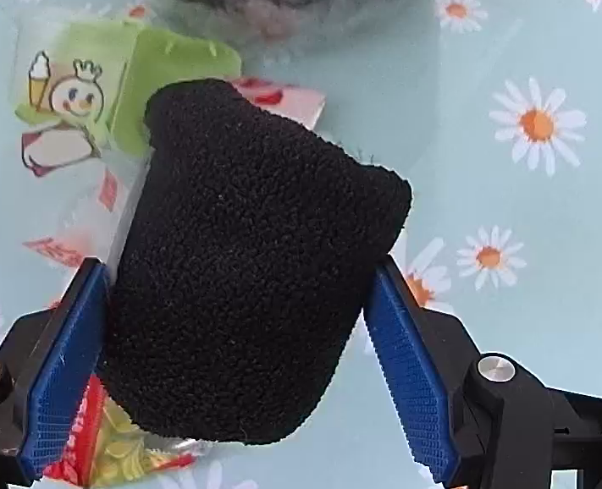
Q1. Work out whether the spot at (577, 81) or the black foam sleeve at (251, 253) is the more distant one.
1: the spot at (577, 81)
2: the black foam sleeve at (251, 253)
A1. 1

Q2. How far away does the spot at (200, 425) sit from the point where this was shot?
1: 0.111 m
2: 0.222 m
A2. 1

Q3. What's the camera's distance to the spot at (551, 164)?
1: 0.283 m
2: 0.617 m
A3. 1

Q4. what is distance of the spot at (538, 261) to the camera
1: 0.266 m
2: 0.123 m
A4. 1

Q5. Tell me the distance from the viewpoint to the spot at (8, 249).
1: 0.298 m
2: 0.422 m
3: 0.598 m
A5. 1

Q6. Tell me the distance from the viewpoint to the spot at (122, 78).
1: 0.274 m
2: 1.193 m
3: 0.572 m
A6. 1

